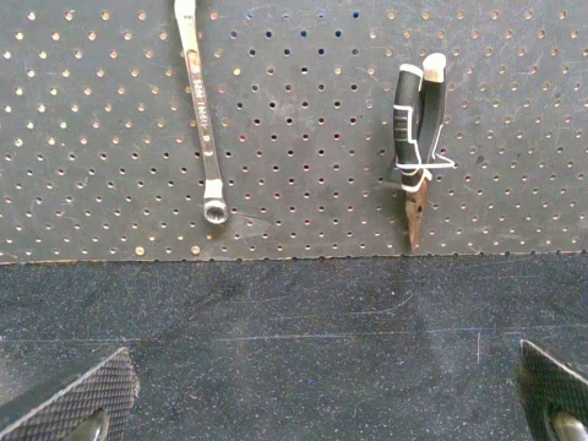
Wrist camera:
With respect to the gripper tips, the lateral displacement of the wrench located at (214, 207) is 10 cm to the left.
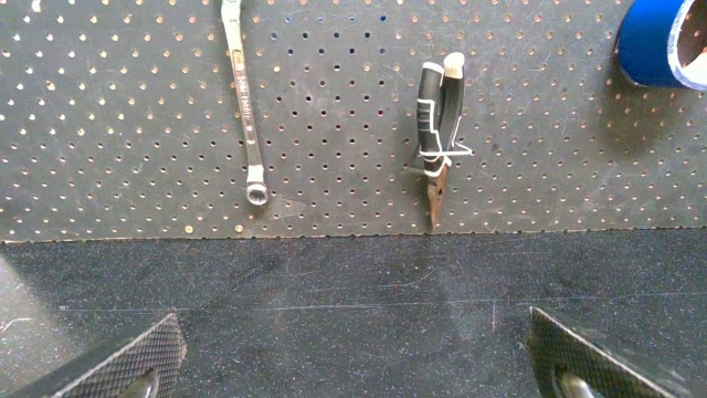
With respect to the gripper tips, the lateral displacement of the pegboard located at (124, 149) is 22 cm to the left.
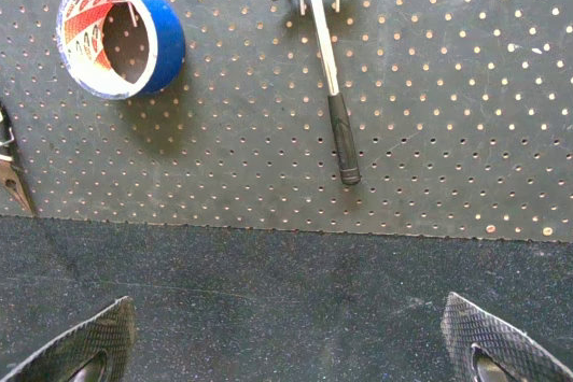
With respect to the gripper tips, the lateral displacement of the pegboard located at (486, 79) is 16 cm to the right.
